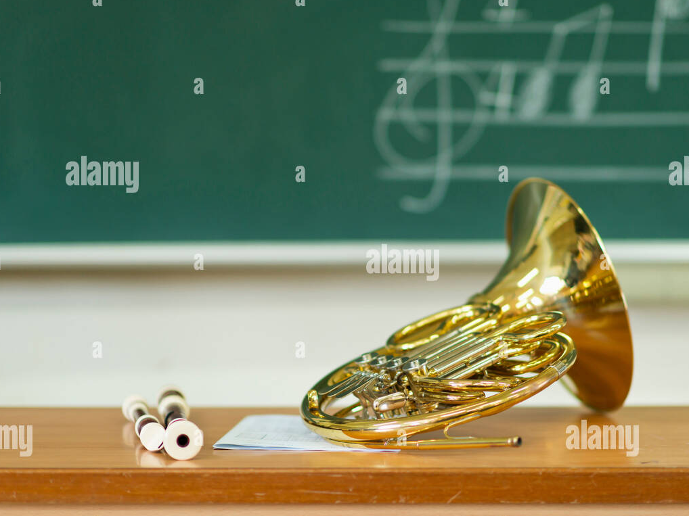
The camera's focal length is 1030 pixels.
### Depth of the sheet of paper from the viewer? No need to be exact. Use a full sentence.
From the lens, the sheet of paper is about 1.4 m away.

